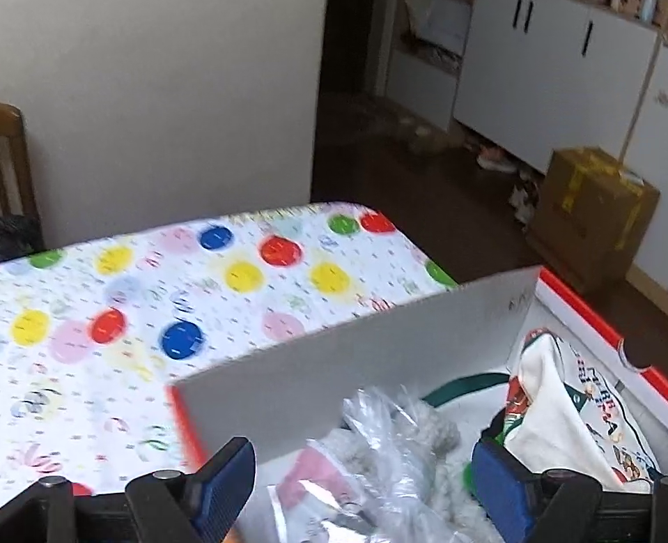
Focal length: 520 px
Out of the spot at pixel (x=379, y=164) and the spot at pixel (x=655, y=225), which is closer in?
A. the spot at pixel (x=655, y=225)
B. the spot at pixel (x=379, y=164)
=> A
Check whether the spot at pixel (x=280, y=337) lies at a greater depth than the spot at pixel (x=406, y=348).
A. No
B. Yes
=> B
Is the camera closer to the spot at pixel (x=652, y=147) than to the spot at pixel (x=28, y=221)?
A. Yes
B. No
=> B
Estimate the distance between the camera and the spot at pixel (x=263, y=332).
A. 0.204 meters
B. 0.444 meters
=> B
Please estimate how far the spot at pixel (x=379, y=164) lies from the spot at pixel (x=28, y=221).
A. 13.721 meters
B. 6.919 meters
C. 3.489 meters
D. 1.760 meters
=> D
